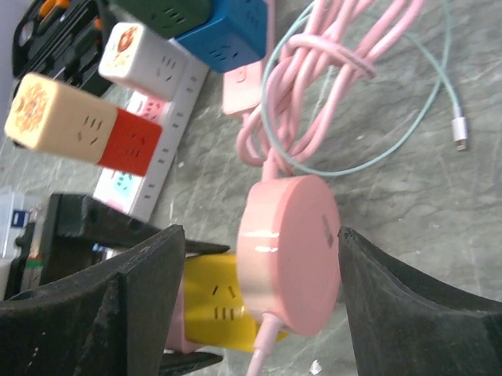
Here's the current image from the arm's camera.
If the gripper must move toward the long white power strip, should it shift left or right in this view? left
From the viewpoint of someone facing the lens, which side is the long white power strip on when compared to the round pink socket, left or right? right
